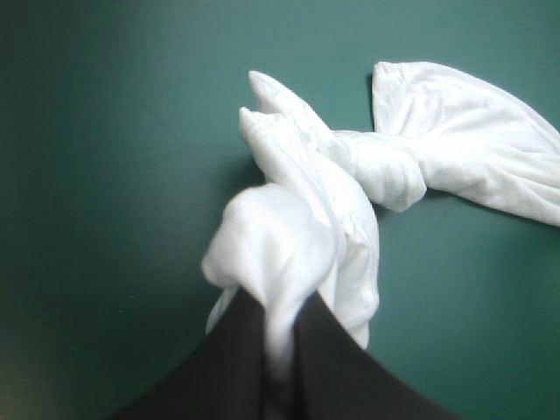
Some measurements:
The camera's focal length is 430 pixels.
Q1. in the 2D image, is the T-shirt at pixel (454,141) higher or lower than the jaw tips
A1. higher

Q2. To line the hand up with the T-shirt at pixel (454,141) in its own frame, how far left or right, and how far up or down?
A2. right by 0.172m and down by 0.034m

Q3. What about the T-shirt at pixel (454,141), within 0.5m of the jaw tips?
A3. yep

